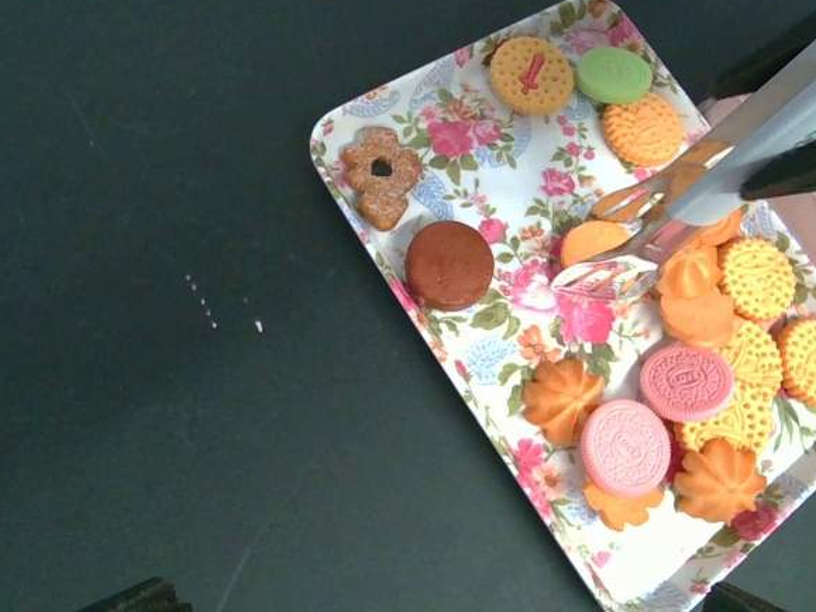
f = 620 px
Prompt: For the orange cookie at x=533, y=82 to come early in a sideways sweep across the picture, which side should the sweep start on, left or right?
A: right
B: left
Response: A

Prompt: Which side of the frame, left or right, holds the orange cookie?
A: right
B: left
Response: A

